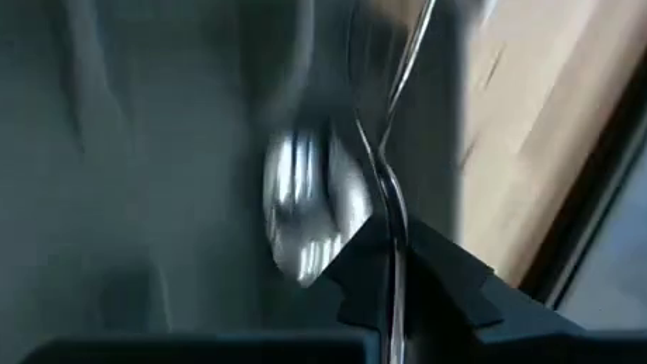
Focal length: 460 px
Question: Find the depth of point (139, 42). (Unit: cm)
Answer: Approx. 16.2 cm

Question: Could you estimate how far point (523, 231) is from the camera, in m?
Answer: Approx. 0.269 m

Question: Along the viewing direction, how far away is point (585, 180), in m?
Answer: Approx. 0.284 m

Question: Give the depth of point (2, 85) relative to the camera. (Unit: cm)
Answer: Approx. 14.9 cm

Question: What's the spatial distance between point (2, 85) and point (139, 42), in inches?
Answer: Approx. 1.7 in

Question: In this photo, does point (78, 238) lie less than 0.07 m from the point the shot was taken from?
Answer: No

